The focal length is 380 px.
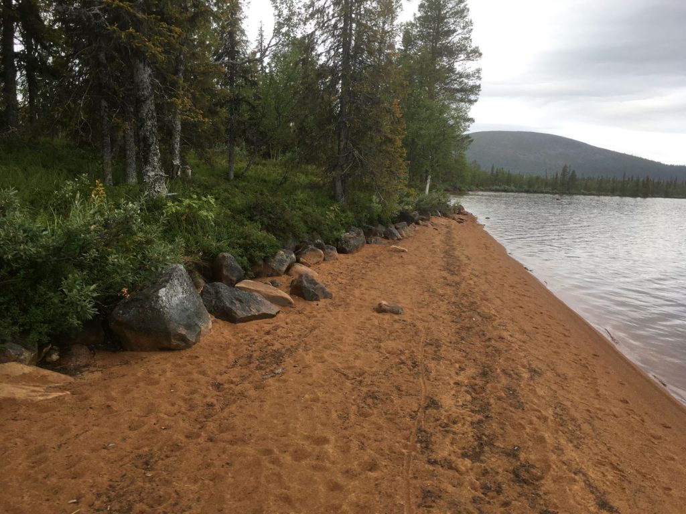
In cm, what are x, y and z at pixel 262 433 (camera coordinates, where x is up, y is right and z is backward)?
(-184, -84, -395)

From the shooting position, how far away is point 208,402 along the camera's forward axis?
14.4 ft

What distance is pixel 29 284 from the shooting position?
4.70 metres

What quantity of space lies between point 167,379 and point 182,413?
0.74 meters

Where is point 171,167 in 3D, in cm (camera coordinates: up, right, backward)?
(308, -591, -1302)

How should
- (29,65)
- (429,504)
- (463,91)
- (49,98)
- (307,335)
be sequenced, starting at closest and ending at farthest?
(429,504)
(307,335)
(49,98)
(29,65)
(463,91)

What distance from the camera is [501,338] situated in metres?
6.88

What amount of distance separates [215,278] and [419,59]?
82.4 ft

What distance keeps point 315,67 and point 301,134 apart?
2696 mm

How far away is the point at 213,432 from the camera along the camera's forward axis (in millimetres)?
3908

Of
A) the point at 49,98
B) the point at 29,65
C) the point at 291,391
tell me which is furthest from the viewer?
the point at 29,65

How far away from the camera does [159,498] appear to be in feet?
9.95

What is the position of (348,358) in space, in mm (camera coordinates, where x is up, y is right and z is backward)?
(-1537, 76, -5730)

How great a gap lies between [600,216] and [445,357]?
4180 centimetres

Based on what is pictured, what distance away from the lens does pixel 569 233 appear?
24.2m

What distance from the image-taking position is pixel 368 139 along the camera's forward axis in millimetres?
16125

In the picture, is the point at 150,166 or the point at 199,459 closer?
the point at 199,459

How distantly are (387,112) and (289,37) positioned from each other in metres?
5.85

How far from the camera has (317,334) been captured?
6492 mm

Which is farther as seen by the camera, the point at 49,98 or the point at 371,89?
the point at 371,89

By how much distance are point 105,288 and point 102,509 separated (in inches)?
129

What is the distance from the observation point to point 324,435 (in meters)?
3.99

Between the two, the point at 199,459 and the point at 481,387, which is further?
the point at 481,387
